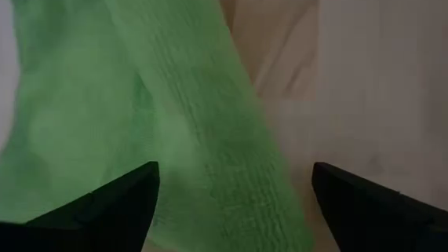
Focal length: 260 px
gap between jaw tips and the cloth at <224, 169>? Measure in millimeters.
19 millimetres.
